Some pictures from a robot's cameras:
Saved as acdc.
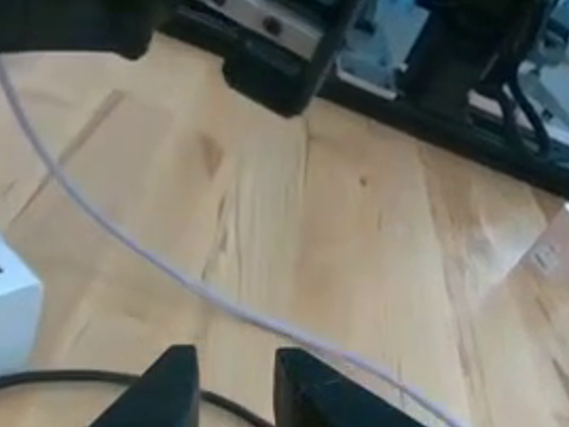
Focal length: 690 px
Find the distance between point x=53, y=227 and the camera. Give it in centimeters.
29.6

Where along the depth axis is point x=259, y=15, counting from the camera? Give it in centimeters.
21.7

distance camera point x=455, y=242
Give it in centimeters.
44.7

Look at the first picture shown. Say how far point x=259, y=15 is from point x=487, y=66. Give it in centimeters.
37.9

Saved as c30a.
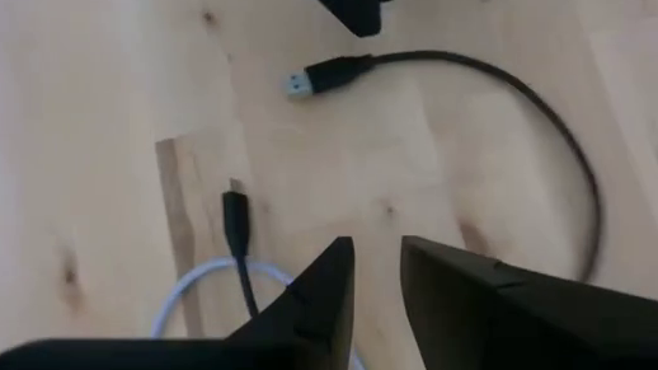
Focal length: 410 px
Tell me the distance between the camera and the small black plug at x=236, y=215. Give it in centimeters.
18.9

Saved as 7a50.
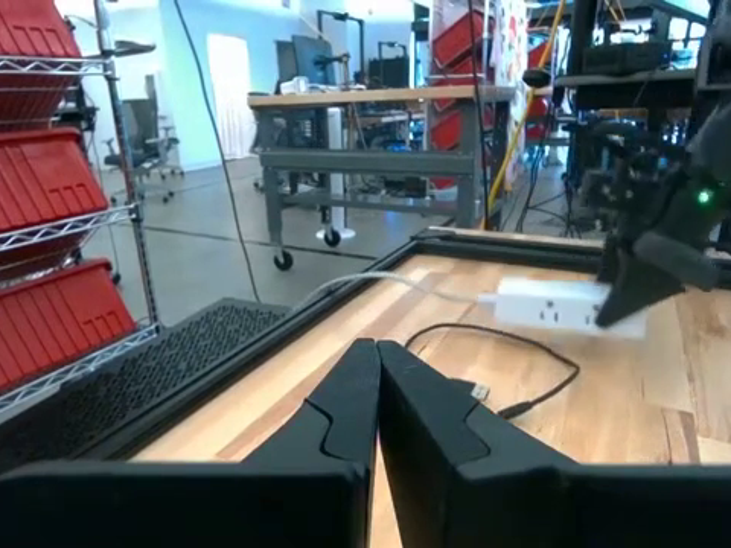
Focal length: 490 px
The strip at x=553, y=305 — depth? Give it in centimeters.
49.0

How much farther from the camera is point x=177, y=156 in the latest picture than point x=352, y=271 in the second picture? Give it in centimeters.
467.8

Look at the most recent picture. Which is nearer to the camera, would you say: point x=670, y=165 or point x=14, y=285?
point x=670, y=165

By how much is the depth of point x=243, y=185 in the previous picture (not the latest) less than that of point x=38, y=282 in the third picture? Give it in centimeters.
94.6

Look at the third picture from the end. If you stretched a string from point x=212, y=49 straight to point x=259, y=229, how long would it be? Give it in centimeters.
22.7

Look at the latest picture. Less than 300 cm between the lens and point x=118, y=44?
Yes

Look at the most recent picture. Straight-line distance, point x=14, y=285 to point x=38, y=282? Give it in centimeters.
5.3

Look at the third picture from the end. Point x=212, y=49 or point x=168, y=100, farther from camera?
point x=212, y=49

